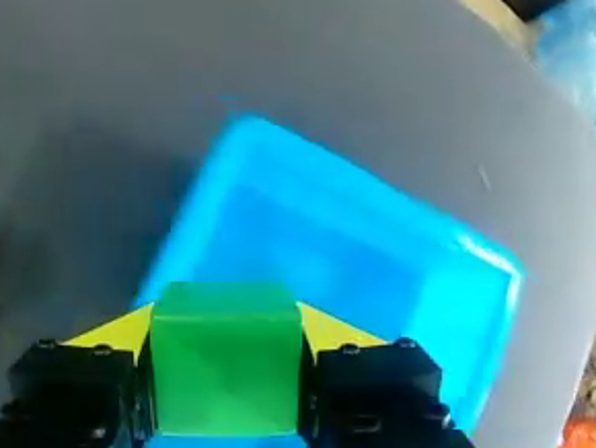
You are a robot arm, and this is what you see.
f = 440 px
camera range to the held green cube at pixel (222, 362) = 9.7 cm
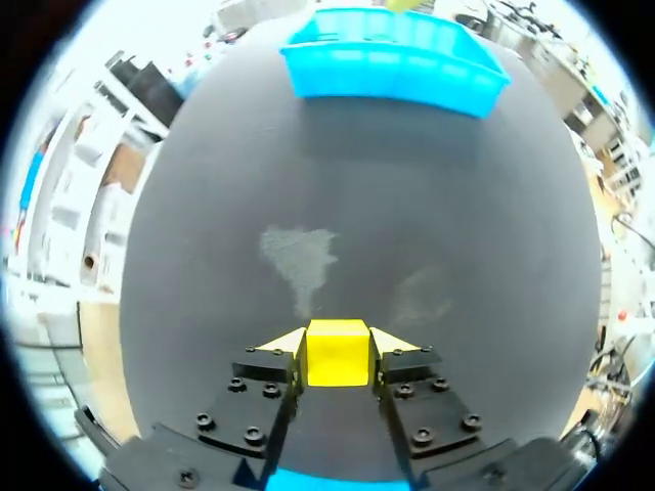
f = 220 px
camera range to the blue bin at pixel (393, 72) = 14.7 cm
